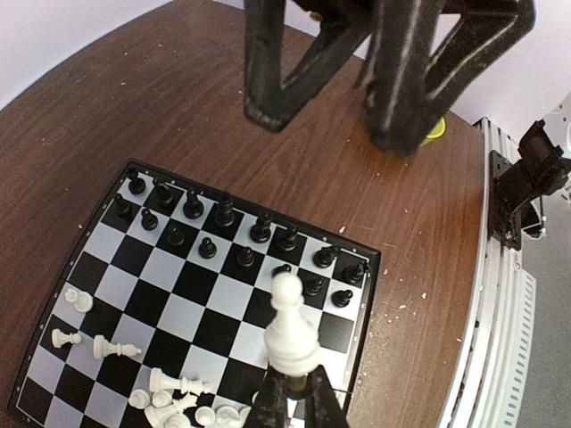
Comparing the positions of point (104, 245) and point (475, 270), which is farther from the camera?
point (475, 270)

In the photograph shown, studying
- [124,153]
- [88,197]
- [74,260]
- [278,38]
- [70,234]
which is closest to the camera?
[278,38]

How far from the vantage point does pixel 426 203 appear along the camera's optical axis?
1.196 ft

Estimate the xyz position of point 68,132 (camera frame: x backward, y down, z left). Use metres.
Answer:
(-0.295, -0.114, 0.284)

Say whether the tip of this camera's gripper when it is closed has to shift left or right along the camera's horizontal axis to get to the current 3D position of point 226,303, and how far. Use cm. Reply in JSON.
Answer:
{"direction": "left", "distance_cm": 5.7}

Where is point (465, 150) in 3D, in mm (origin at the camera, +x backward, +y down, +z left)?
(-448, -124, -293)

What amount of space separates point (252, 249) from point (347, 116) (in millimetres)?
252

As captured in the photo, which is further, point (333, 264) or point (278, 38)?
point (333, 264)

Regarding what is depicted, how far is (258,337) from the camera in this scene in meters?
0.231

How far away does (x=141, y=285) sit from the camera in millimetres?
227

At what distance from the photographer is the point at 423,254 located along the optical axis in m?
0.327

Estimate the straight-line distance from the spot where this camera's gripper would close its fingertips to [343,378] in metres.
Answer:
0.164

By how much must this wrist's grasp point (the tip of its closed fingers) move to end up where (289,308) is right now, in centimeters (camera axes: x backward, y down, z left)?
(1.5, -3.0, 0.2)

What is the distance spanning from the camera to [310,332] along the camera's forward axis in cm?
8.2

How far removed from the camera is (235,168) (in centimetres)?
32.2

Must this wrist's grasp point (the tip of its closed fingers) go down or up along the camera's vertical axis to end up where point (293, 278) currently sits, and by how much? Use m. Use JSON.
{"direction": "up", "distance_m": 0.038}

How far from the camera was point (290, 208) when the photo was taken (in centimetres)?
31.4

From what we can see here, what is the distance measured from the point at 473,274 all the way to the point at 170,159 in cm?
38.8

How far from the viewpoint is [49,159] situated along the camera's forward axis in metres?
0.273

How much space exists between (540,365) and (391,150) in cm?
44.3

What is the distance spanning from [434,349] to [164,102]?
43.4cm

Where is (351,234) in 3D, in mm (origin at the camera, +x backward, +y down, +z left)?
(-316, 13, -61)

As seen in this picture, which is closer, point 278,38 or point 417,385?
point 278,38

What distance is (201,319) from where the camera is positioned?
227 mm

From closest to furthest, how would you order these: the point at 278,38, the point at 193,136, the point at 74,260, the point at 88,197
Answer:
the point at 278,38 → the point at 74,260 → the point at 88,197 → the point at 193,136

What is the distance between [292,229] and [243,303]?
78 millimetres

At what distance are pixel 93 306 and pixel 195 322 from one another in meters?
0.092
